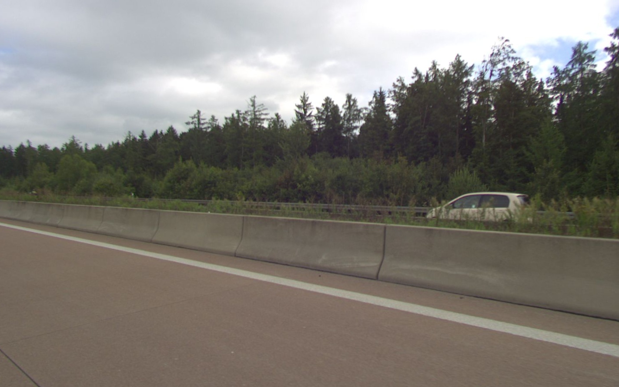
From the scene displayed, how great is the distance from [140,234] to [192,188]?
6230cm

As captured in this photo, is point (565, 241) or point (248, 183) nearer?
point (565, 241)

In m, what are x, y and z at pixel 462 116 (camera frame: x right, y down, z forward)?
(27.96, -13.64, 78.03)

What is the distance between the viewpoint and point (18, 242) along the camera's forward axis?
40.0 ft

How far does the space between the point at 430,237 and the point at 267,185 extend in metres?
57.0

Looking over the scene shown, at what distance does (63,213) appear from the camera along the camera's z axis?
1628 centimetres

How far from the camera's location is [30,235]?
13.6 metres

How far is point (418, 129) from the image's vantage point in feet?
244

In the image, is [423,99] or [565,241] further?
[423,99]

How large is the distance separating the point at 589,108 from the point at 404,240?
69.8 metres

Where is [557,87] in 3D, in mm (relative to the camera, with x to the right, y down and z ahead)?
(37422, -15492, 63753)

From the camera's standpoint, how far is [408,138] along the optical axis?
253 ft

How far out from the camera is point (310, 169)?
180 ft

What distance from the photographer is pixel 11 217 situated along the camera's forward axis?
20.4 metres

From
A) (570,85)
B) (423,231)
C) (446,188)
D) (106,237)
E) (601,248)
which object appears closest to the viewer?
(601,248)

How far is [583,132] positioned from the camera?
6340cm

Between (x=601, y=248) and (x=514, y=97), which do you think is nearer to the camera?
(x=601, y=248)

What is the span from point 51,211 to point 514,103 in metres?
66.8

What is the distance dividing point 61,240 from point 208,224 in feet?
17.0

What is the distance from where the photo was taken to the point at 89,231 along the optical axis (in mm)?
14119

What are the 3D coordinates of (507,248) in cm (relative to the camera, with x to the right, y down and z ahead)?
(250, 67, 541)

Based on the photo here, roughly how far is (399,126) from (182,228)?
234 feet

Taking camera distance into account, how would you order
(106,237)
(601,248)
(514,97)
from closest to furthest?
(601,248)
(106,237)
(514,97)
